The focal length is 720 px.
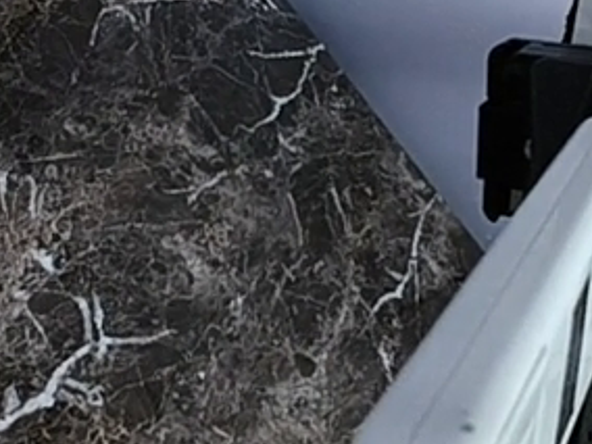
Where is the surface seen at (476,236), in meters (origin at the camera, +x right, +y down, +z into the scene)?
(0.179, 0.016, 0.699)

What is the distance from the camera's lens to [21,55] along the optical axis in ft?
1.271

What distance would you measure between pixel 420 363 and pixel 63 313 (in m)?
0.277

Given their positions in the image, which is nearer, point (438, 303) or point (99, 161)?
point (99, 161)

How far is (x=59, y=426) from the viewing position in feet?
0.984

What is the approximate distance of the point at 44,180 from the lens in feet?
1.185

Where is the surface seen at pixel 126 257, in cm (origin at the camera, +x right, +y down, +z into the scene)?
(-9.1, 1.9, 37.5)

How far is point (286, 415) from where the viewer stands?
396mm

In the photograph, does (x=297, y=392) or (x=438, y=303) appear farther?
(x=438, y=303)

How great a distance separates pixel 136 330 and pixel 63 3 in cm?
21.9

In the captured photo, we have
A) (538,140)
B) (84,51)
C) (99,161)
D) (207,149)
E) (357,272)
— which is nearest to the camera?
(538,140)

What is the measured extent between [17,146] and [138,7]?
0.172 meters

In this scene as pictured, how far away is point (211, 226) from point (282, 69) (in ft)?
0.642

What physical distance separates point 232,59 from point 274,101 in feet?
0.149

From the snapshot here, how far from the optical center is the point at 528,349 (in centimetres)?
9.0

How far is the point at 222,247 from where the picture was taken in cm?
43.0

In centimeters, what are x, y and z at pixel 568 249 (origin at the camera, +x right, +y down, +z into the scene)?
(4.4, 0.5, 11.0)

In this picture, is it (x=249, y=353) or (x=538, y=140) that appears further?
(x=249, y=353)

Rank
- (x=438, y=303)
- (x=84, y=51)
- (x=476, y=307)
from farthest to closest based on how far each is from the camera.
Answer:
(x=438, y=303), (x=84, y=51), (x=476, y=307)

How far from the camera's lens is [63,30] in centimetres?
42.1

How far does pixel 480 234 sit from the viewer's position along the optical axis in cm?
69.8

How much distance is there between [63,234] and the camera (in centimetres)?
35.4

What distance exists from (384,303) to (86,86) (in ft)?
0.840
